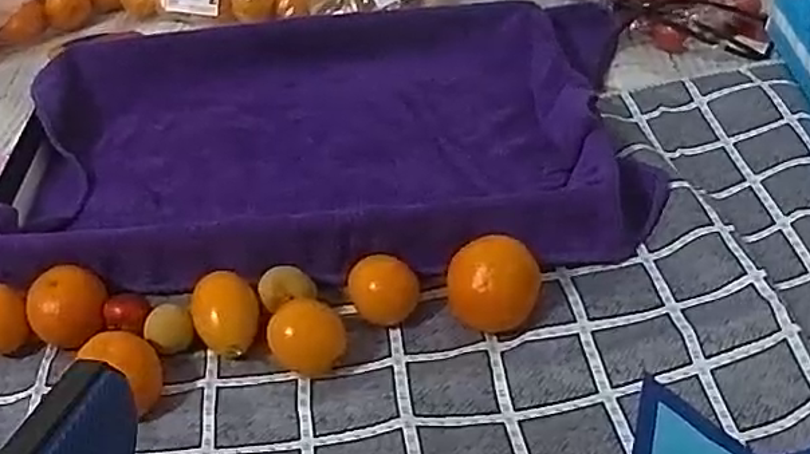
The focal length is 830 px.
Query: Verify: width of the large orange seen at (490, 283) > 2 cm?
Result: yes
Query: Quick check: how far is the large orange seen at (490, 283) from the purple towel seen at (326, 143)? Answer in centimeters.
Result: approx. 17.0 cm
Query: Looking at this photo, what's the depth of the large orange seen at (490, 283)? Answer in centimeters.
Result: approx. 34.9 cm
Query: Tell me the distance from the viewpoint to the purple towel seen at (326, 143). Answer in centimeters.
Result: approx. 47.7 cm
